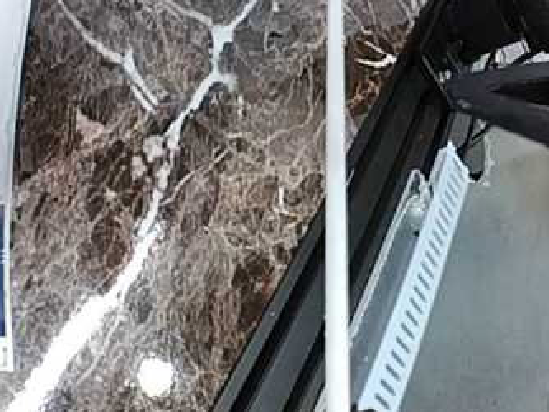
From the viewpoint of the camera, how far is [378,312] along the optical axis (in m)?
0.35

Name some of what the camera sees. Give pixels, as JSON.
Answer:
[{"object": "thin white panel", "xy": [333, 182]}]

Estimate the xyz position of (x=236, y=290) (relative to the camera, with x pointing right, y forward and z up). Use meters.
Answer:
(-0.019, 0.278, -0.042)

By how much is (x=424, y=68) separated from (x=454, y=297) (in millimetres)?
193

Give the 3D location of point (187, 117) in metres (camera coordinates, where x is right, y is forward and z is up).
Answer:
(-0.043, 0.275, 0.043)

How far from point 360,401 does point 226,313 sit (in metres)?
0.11

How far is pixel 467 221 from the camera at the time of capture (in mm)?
462

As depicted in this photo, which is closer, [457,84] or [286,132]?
[457,84]

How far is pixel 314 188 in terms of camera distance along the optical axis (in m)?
0.33

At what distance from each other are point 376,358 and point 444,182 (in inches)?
6.84

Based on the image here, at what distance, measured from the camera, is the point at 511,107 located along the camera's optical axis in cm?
16.0

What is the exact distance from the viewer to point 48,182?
0.713 feet

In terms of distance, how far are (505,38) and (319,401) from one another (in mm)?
367

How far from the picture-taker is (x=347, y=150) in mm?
366

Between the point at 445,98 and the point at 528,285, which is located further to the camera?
the point at 528,285

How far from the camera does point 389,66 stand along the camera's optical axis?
42.9 cm

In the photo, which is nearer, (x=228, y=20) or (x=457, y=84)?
(x=457, y=84)

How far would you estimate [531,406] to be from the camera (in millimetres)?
494
